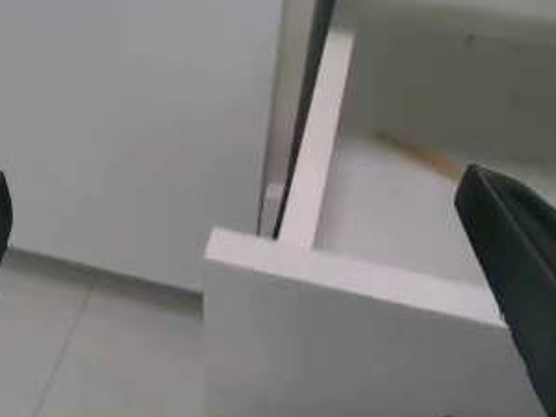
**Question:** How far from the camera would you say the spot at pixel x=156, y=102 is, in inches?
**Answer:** approximately 17.7 in

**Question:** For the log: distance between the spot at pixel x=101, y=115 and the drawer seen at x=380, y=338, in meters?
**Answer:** approximately 0.301 m

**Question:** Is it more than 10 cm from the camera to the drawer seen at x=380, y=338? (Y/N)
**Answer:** Y

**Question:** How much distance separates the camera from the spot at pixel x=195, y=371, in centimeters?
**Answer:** approximately 66.1 cm

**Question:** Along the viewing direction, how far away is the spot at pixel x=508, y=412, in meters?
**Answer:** approximately 0.297 m

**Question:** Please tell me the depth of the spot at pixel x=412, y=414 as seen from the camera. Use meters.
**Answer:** approximately 0.320 m

